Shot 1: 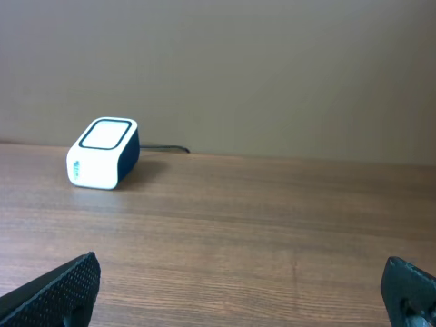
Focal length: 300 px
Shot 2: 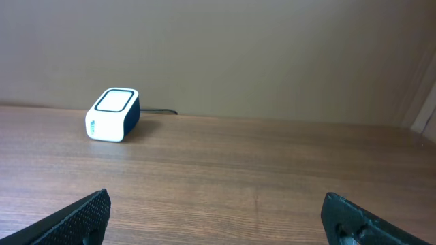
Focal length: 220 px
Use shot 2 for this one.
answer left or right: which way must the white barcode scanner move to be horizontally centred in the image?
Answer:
Right
